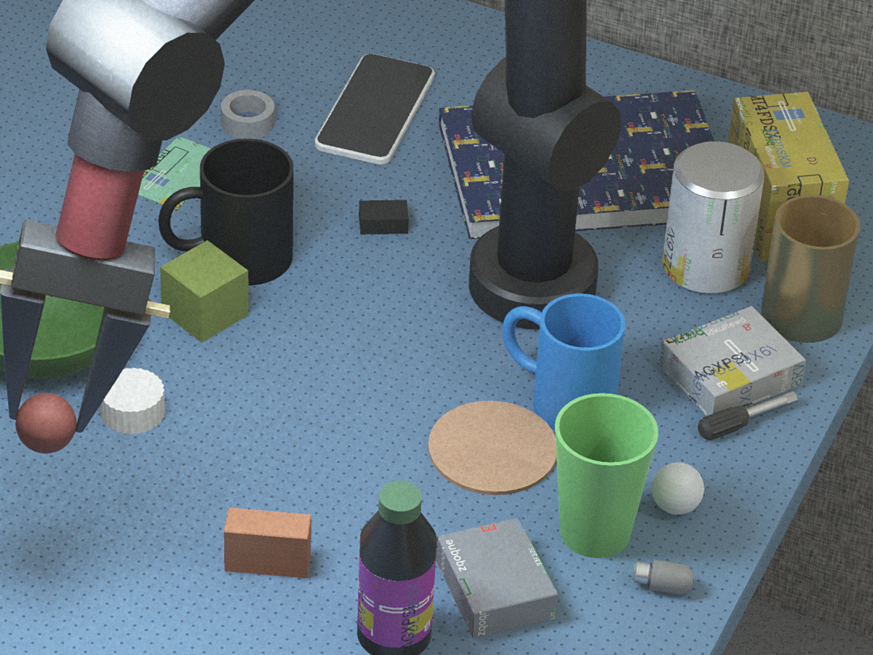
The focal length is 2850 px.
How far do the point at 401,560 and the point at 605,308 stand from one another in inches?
13.18

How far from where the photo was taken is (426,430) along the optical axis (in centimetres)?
224.0

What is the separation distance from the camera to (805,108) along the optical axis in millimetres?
2433

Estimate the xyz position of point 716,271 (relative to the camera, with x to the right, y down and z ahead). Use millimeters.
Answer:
(232, -46, 2352)

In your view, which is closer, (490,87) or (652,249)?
(490,87)

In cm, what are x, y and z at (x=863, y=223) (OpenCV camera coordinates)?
(36.8, -9.0, 245.1)

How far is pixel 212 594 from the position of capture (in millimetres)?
2102

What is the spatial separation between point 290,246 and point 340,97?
0.23m

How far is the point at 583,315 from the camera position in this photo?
2.24m

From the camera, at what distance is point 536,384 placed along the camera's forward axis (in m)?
2.24

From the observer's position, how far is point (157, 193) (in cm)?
244.1

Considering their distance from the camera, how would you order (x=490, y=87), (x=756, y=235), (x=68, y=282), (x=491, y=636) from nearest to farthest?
1. (x=68, y=282)
2. (x=491, y=636)
3. (x=490, y=87)
4. (x=756, y=235)

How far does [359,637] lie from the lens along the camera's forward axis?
2070 millimetres

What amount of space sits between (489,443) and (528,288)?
0.513 feet

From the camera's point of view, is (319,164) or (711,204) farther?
(319,164)

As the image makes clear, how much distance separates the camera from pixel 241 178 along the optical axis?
2376 millimetres

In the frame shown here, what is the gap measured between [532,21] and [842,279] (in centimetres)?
35.7
